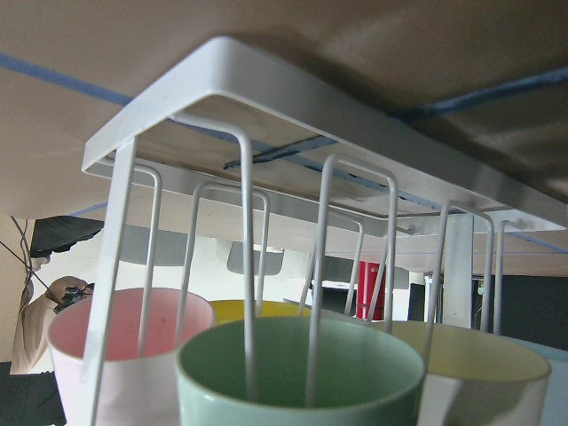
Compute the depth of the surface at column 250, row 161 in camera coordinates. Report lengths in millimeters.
Roughly 133 millimeters from the viewpoint.
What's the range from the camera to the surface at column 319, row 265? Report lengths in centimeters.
It's about 14.6 centimeters away.
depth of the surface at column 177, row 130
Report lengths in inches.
Somewhere near 6.6 inches.
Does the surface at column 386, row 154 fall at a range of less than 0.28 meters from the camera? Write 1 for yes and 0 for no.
1
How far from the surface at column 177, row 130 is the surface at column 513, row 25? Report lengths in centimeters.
I get 12.3 centimeters.
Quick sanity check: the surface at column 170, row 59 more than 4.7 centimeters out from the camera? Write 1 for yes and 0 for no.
1
